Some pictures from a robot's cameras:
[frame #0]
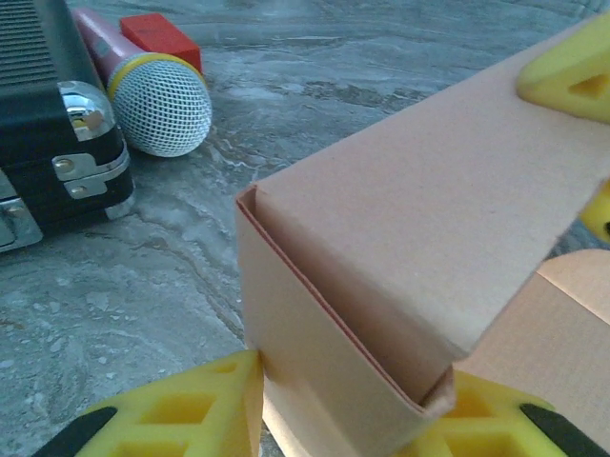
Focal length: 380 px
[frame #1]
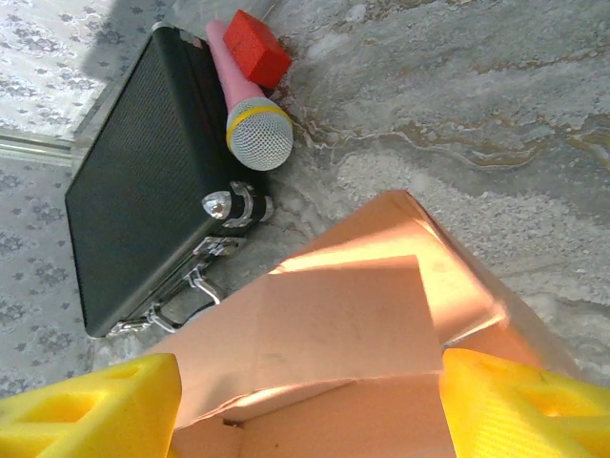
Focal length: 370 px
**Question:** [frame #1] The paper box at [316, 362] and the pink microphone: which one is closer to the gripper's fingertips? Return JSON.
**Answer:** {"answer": "paper box"}

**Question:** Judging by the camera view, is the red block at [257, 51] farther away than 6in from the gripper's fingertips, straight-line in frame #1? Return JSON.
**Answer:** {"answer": true}

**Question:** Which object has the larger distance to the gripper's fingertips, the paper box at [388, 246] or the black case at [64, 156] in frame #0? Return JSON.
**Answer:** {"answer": "black case"}

